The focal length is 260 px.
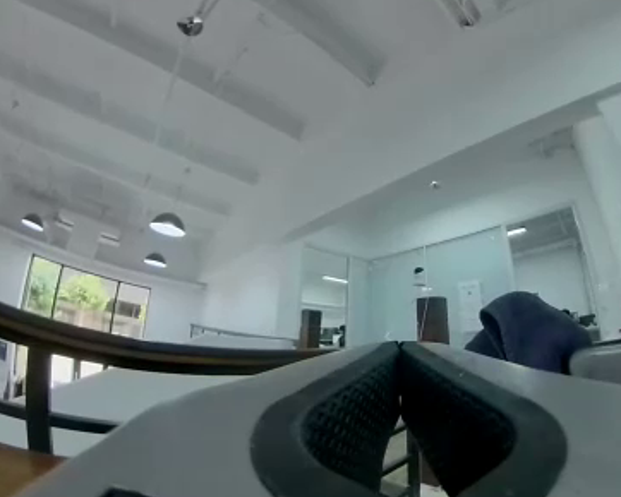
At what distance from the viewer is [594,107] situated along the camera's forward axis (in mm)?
862

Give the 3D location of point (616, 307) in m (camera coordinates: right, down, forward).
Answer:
(2.864, 0.714, 1.363)

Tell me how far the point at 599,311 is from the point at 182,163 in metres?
7.23

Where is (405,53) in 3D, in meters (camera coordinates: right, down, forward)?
(1.031, -2.451, 2.559)

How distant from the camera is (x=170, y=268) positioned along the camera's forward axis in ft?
27.15

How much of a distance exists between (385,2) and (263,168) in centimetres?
402.5

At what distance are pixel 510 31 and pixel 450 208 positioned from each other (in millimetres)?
3160

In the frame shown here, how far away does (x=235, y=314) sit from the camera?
17.792ft

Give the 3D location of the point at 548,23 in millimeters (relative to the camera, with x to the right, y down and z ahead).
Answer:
(1809, -1922, 1055)

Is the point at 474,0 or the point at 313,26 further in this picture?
the point at 313,26

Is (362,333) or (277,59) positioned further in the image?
(362,333)

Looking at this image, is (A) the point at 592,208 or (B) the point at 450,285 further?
(B) the point at 450,285

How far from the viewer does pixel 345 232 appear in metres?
5.49

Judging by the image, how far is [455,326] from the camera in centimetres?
363.8

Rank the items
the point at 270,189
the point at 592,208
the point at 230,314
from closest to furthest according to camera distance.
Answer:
the point at 592,208, the point at 270,189, the point at 230,314

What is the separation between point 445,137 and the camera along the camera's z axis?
5.884 ft

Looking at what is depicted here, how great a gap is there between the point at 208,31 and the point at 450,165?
11.353 feet

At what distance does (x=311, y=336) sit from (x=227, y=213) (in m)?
5.09

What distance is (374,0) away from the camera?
6.765 feet

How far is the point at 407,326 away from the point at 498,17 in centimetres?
475.0

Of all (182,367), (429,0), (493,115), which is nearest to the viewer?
(182,367)

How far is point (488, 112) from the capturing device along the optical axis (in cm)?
147.7

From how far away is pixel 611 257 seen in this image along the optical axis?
1845 millimetres
